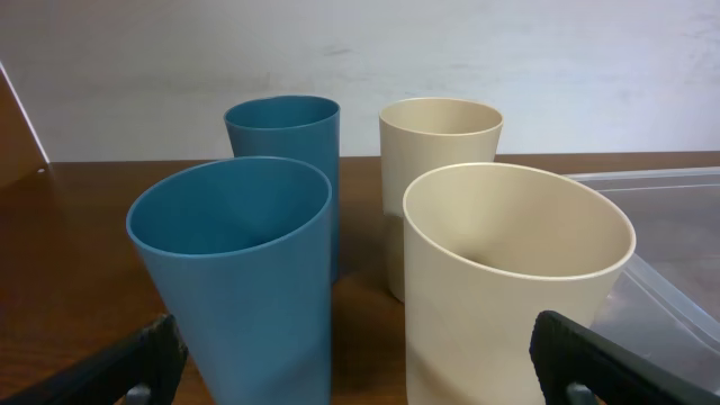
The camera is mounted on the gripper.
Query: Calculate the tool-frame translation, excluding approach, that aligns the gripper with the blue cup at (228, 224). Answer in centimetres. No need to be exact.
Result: 7 cm to the left, 3 cm down
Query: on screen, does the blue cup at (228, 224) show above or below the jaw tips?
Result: above
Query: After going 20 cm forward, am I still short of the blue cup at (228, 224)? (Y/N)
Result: N
